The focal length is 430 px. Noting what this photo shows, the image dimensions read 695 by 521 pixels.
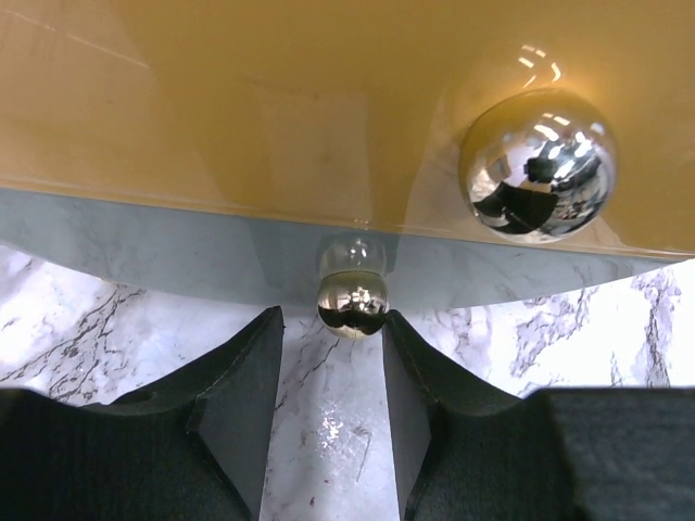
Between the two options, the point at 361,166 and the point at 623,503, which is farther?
the point at 361,166

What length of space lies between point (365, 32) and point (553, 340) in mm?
213

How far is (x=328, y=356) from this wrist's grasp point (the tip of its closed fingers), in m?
0.04

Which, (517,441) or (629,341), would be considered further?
(629,341)

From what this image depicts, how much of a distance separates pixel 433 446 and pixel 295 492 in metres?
0.12

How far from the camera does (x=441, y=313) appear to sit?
212mm

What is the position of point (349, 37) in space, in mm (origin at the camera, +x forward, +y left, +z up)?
(64, 0, 35)

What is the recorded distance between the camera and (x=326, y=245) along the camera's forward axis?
11.8cm

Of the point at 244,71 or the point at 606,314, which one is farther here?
the point at 606,314

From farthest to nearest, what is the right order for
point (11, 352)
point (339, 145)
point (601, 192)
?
point (11, 352)
point (339, 145)
point (601, 192)

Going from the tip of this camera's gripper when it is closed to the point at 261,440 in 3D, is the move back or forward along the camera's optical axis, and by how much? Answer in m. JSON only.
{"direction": "back", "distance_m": 0.034}

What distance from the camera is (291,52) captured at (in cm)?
6.6

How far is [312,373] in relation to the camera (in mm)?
179

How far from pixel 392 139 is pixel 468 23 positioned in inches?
0.96

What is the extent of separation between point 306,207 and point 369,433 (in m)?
0.12

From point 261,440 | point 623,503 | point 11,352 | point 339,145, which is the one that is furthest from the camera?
point 11,352

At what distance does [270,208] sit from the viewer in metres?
0.10

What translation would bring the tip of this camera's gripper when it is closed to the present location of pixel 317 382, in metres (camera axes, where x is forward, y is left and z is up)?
(0.030, 0.007, -0.030)

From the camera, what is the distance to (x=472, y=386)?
0.08m

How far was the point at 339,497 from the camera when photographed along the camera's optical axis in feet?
0.54

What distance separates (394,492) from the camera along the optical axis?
6.84 inches

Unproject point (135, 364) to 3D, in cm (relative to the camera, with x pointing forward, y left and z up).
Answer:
(15.8, 8.1, -3.7)

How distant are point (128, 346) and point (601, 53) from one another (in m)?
0.17

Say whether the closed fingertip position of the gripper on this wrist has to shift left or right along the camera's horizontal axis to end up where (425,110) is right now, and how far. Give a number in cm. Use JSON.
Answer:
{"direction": "right", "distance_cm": 2.0}

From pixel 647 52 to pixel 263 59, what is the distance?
2.42 inches

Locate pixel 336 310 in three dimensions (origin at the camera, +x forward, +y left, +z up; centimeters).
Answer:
(12.7, 0.5, -1.3)

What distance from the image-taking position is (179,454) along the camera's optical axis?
62 millimetres
